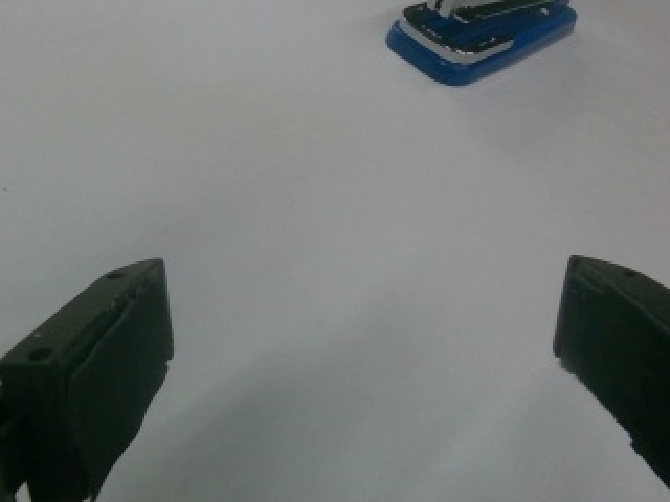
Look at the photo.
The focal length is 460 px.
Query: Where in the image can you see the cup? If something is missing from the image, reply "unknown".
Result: unknown
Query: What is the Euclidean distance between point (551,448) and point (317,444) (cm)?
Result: 6.9
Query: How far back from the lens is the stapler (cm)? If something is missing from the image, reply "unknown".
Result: 25.0
